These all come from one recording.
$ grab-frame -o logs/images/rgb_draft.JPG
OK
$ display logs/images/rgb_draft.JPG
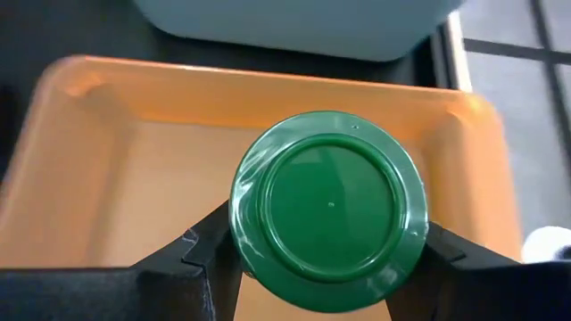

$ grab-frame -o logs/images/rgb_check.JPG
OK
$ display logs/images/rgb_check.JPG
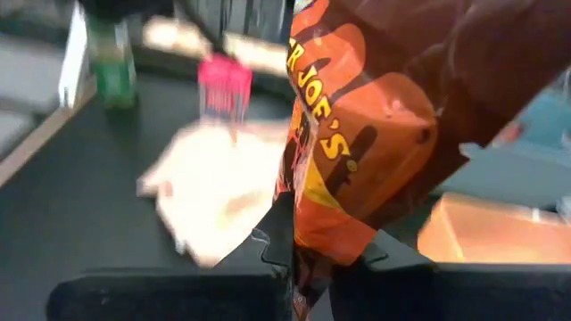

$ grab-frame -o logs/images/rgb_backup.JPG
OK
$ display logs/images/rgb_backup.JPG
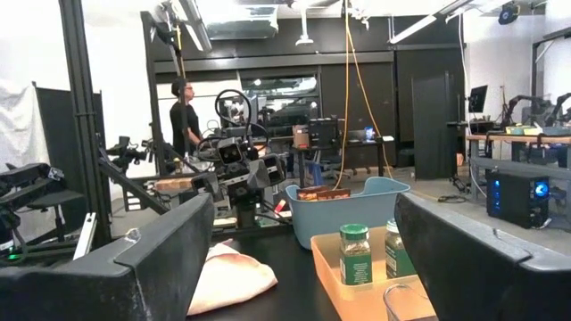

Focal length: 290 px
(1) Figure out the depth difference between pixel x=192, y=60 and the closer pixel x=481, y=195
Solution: Depth-wise, pixel x=192, y=60 exceeds pixel x=481, y=195 by 1.009 metres.
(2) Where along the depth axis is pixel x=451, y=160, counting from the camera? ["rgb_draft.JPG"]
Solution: The z-distance from the camera to pixel x=451, y=160 is 0.215 metres.
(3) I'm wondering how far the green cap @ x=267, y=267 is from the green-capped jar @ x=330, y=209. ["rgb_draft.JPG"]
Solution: Measured point to point, the green-capped jar @ x=330, y=209 and the green cap @ x=267, y=267 are 0.019 metres apart.
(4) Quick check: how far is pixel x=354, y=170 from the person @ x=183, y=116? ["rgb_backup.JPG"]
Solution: The actual distance between pixel x=354, y=170 and the person @ x=183, y=116 is close to 3.138 metres.
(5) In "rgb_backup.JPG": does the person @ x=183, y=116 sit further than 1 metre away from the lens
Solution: yes
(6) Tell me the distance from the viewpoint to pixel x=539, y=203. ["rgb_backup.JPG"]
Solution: The camera is separated from pixel x=539, y=203 by 2.707 metres.
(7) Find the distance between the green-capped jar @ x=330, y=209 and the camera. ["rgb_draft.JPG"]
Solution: The camera is separated from the green-capped jar @ x=330, y=209 by 0.064 metres.
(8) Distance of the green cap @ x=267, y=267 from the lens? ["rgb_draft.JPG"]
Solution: The distance from the camera to the green cap @ x=267, y=267 comes out to 0.063 metres.
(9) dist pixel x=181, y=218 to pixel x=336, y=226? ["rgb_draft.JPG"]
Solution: A string stretched from pixel x=181, y=218 to pixel x=336, y=226 would measure 0.169 metres.
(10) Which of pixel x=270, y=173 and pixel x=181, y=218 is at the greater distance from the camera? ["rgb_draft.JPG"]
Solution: Measured from the camera, the farther of pixel x=270, y=173 and pixel x=181, y=218 is pixel x=181, y=218.
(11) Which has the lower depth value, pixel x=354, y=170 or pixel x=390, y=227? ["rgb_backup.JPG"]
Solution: Of pixel x=354, y=170 and pixel x=390, y=227, the camera is closer to pixel x=390, y=227.
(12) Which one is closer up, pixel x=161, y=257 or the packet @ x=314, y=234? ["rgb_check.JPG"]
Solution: In the depth comparison of pixel x=161, y=257 and the packet @ x=314, y=234, the closer one is the packet @ x=314, y=234.
